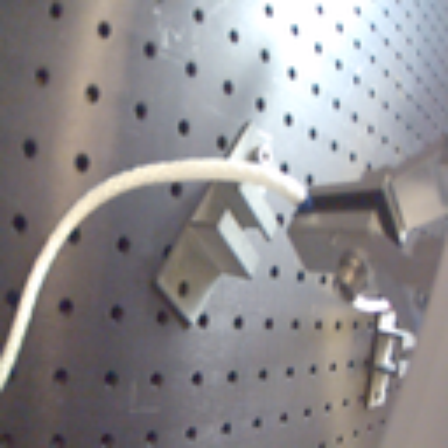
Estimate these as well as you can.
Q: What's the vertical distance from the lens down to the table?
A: 16.4 centimetres
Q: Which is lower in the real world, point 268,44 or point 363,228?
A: Point 268,44
